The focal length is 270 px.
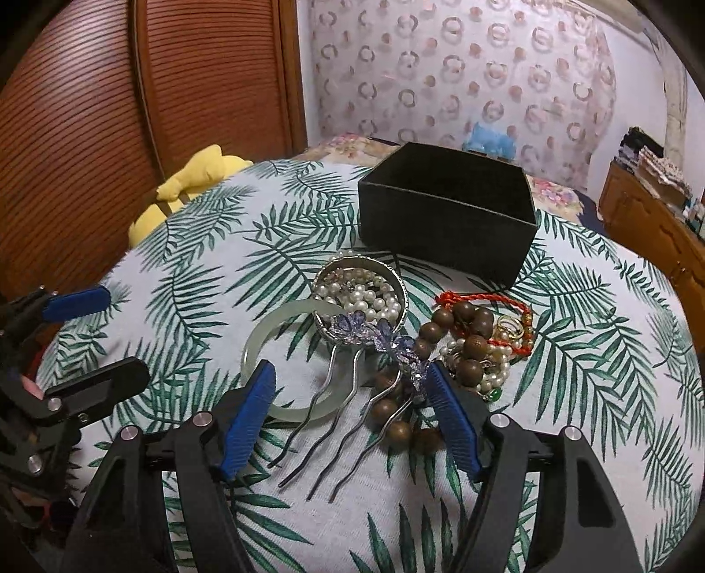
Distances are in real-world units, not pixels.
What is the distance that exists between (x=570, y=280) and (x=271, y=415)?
25.4 centimetres

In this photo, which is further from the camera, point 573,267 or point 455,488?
point 573,267

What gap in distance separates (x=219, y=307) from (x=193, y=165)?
0.575 meters

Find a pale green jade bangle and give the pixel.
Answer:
(256, 346)

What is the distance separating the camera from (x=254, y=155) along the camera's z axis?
3.386 ft

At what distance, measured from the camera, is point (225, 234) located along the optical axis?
9.83 inches

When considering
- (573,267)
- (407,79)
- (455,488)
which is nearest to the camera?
(455,488)

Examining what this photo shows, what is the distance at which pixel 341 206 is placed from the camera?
0.876 ft

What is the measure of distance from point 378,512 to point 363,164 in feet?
4.071

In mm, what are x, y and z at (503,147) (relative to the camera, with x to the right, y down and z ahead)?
(1054, -1033, 1448)

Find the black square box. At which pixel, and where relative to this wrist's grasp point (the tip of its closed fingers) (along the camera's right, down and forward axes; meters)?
(445,221), offset (0.062, -0.088, 0.039)

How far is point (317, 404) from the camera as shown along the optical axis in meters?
0.130

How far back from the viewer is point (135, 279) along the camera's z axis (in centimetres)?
21.5

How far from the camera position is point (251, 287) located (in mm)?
195

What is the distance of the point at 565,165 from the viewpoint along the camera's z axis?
130.1 cm

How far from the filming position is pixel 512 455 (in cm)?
5.6

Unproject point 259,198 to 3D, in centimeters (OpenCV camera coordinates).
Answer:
(-11.0, -12.0, 29.9)

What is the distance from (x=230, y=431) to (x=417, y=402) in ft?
0.298

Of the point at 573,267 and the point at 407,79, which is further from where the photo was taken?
the point at 407,79
